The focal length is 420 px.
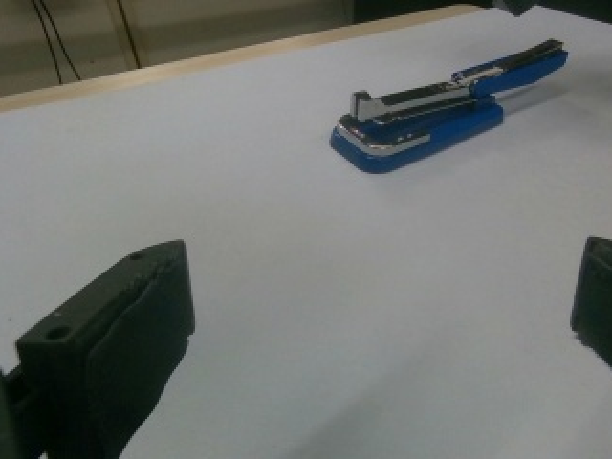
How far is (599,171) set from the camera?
0.849 ft

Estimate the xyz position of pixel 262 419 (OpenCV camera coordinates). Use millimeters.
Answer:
(-15, 70, 153)

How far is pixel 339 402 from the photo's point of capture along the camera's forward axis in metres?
0.156

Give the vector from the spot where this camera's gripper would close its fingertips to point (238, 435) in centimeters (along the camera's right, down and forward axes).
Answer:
(-4.3, 6.6, 3.7)

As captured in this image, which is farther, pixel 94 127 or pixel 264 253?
pixel 94 127

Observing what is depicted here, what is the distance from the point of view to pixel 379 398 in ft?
0.510

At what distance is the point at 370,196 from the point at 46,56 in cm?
130.3

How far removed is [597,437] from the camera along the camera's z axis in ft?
0.459

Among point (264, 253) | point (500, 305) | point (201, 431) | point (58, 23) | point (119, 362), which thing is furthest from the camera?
point (58, 23)

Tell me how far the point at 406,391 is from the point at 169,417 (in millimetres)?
89

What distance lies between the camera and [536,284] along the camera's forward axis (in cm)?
19.2

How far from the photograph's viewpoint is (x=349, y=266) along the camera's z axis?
206mm

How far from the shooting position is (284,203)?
0.808 ft

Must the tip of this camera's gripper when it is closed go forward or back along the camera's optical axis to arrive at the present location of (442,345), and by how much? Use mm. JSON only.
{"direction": "forward", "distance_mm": 58}

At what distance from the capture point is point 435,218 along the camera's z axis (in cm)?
23.0

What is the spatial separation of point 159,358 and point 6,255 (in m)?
0.190

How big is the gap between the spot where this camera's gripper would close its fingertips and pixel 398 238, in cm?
11.2

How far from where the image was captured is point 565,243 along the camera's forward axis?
0.692 feet

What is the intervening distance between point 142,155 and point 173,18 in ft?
4.274

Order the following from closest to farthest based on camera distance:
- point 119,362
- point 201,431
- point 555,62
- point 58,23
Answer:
point 119,362, point 201,431, point 555,62, point 58,23

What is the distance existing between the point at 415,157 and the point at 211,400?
0.629ft

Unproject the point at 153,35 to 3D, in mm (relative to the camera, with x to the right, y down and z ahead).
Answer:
(-487, -627, 1380)

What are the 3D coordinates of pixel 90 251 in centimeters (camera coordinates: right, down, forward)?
(-11.0, 1.1, 22.3)

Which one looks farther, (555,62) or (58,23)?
(58,23)

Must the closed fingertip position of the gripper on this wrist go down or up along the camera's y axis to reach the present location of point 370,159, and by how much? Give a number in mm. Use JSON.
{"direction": "up", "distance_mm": 52}

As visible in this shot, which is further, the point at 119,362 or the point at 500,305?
the point at 500,305

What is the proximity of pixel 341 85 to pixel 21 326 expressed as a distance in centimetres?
29.3
